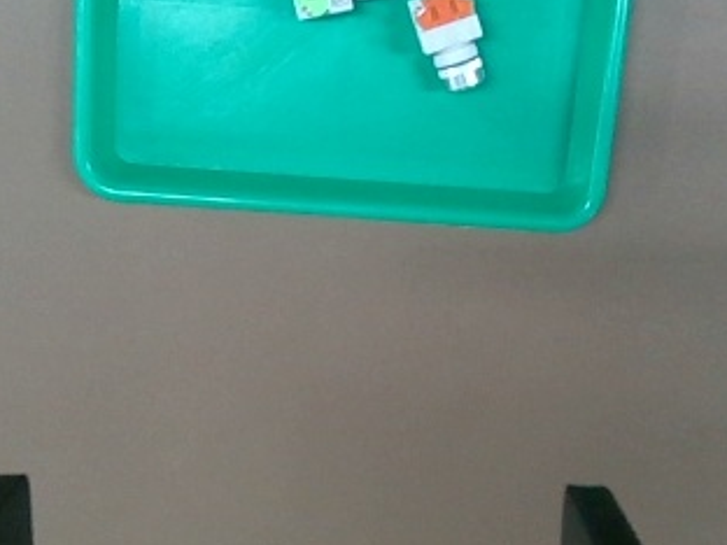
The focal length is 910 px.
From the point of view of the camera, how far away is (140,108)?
22.62 inches

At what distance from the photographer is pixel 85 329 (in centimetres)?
61.9

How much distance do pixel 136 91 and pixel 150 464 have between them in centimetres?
26.4

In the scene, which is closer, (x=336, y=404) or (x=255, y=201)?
(x=255, y=201)

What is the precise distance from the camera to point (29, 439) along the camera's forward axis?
0.642 m

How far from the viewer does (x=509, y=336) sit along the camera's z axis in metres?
0.630

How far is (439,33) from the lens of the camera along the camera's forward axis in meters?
0.535

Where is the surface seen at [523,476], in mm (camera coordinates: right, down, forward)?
(114, 145, 663)

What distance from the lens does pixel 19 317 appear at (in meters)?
0.615

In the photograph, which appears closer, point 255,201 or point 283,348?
point 255,201

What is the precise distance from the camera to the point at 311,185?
586mm

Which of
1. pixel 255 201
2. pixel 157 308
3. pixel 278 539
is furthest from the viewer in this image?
pixel 278 539

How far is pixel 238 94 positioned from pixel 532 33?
19.2cm

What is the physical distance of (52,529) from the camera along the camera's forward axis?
66.5cm

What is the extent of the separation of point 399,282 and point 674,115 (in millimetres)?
212

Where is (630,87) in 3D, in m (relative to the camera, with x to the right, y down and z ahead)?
(0.173, -0.121, 0.580)

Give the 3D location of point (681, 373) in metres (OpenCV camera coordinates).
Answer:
(0.223, 0.070, 0.643)

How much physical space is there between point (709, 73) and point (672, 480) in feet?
0.963

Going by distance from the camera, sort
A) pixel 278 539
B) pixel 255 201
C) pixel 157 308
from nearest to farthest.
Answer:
pixel 255 201, pixel 157 308, pixel 278 539

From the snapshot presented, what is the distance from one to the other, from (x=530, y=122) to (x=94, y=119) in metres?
0.279

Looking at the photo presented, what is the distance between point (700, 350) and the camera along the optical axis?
2.095 ft

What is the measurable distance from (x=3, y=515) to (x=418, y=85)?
0.471 meters
